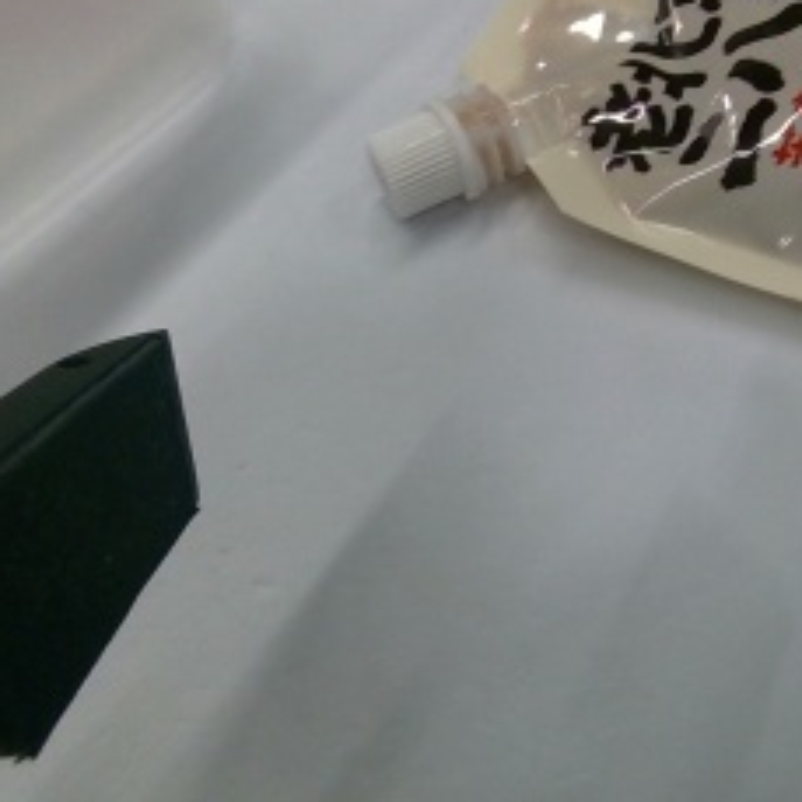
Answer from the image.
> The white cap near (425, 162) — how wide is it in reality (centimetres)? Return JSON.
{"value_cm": 1.8}
